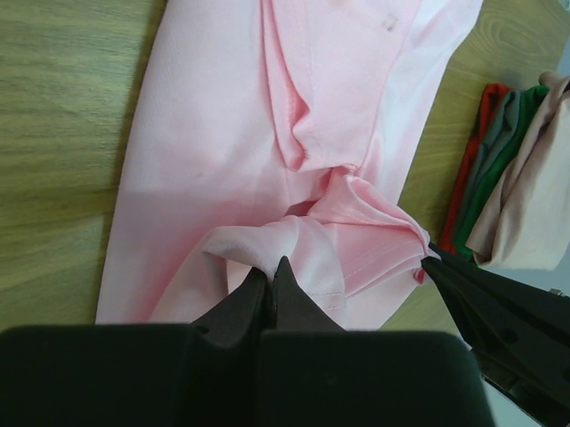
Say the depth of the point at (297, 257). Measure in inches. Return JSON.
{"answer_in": 6.5}
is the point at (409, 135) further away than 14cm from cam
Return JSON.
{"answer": true}
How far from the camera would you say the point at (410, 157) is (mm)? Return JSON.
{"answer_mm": 289}
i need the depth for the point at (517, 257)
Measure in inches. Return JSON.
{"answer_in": 14.8}
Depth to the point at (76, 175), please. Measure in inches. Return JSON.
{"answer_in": 5.4}
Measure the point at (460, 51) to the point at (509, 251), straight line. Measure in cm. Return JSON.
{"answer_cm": 20.7}
